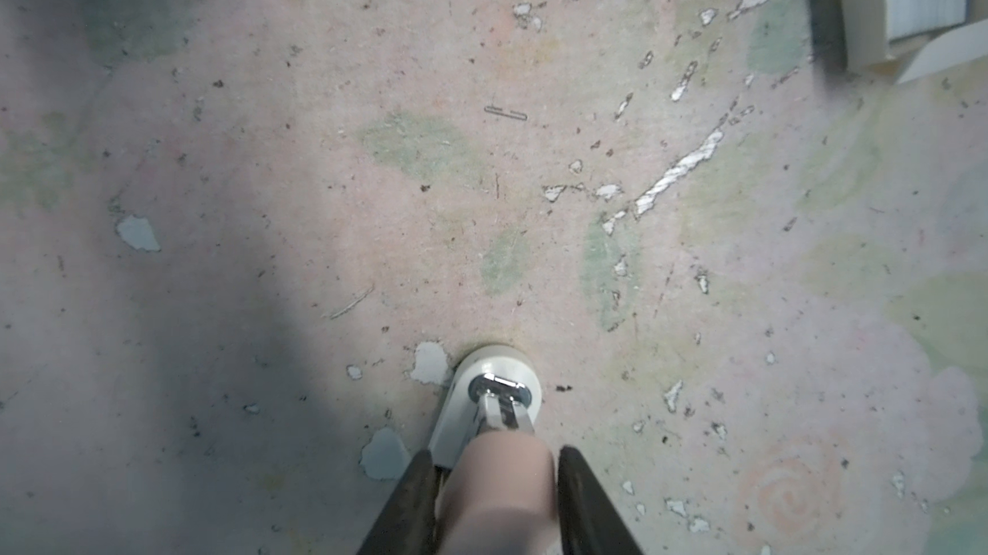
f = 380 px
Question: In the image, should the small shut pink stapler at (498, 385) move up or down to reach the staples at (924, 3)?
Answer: up

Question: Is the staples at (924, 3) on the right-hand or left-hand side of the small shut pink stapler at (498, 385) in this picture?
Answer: right

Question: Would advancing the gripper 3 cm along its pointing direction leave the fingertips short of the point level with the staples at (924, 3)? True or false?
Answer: true

